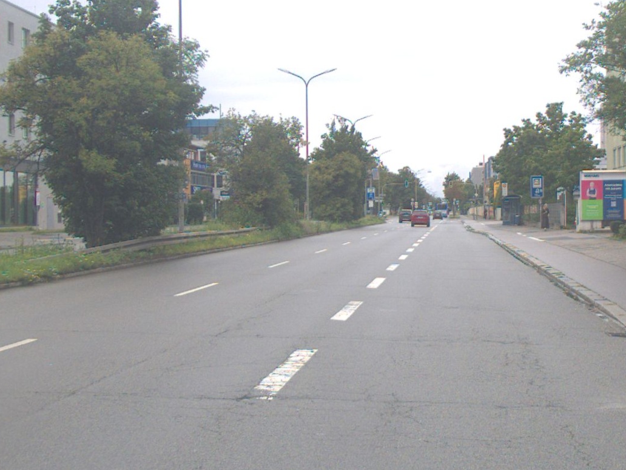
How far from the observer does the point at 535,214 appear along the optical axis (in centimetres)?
7464

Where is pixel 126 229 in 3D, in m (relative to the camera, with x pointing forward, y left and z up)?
(28.44, 5.25, 0.16)

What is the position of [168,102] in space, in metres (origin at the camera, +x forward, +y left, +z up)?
(27.38, 3.95, 3.46)

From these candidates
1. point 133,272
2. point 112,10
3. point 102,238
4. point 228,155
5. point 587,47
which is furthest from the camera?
point 228,155

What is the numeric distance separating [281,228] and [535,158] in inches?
995

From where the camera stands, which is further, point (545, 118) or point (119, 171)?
point (545, 118)

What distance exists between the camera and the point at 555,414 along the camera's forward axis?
7364 mm

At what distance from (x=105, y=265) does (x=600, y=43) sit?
981 inches

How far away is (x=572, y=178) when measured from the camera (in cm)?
6319

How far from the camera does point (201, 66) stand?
27.5m

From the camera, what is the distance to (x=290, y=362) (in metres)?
10.0

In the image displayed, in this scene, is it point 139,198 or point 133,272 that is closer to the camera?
point 133,272

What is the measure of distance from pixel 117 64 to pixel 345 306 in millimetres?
11353

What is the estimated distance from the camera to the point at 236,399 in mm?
8215

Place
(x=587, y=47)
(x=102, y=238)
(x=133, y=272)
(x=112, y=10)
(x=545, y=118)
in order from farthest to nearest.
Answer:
1. (x=545, y=118)
2. (x=587, y=47)
3. (x=112, y=10)
4. (x=102, y=238)
5. (x=133, y=272)

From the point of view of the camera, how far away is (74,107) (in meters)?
24.4

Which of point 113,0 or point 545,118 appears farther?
point 545,118

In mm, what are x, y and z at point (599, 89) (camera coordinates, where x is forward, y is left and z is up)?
(40254, -12024, 5831)

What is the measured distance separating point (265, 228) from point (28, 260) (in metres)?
26.6

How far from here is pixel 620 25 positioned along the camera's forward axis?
37459mm

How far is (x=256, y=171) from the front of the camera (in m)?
45.9

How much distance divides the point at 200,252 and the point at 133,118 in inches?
262

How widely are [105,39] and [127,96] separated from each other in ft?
4.63
